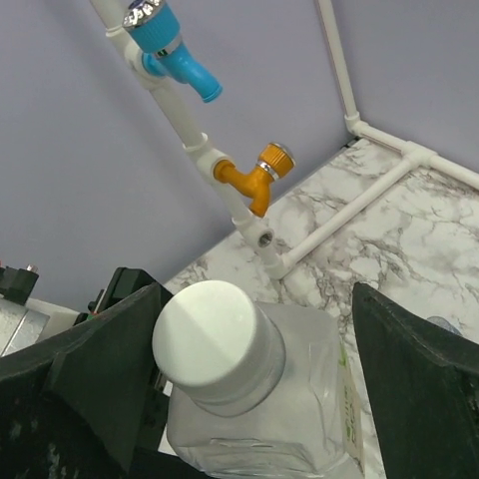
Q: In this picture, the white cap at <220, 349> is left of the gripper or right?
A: It's left for the white cap at <220, 349>.
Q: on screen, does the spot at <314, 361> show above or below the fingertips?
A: In the photo, the spot at <314, 361> is below the fingertips.
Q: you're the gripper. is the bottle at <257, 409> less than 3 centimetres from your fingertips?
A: no
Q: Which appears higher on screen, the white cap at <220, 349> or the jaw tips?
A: The jaw tips are higher in the image.
